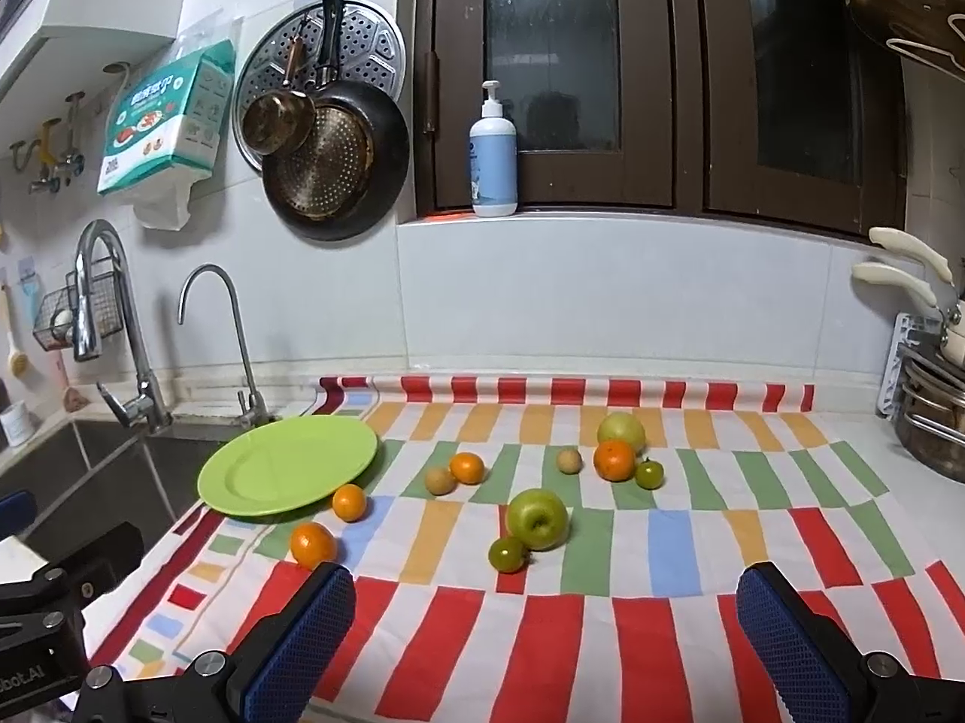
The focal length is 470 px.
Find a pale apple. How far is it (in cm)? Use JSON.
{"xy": [620, 431], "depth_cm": 47.6}
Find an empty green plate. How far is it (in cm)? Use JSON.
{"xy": [288, 464], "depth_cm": 47.2}
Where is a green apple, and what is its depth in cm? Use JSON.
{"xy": [536, 517], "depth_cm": 35.2}
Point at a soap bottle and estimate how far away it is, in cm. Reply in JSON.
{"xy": [495, 162], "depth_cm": 50.9}
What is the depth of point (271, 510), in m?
0.37
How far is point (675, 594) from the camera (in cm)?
31.8
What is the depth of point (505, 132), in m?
0.49
